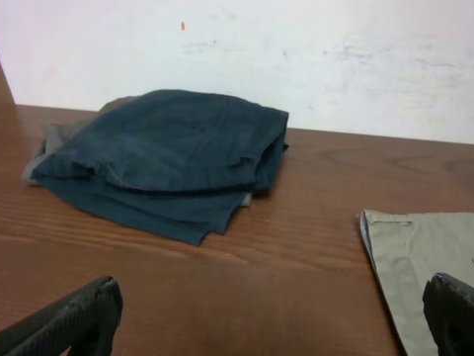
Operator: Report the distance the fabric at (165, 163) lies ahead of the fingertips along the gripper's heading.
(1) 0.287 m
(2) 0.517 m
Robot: 1
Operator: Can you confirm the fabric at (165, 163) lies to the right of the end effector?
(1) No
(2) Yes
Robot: 1
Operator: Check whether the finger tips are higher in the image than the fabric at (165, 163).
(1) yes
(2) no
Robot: 2
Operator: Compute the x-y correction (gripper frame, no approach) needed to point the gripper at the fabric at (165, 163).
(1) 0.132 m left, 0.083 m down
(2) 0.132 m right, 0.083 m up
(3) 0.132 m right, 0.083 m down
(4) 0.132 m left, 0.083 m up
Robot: 1
